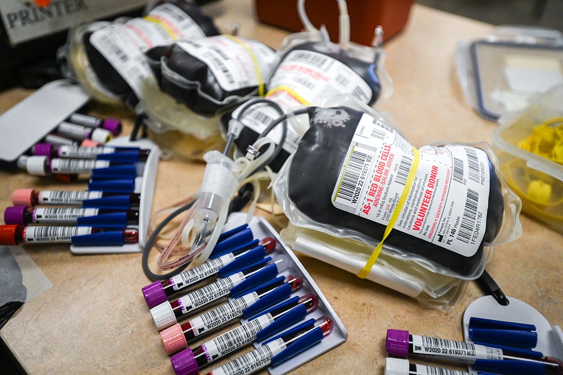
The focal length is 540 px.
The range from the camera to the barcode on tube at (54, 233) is four hundred twelve millimetres.
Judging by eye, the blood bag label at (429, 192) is three hundred sixty-seven millimetres from the camera.
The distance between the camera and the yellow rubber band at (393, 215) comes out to three hundred sixty-five millimetres.
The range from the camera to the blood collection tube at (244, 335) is three hundred sixty millimetres.
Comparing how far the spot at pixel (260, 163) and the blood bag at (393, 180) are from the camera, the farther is the spot at pixel (260, 163).
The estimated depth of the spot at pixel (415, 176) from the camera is three hundred seventy millimetres.
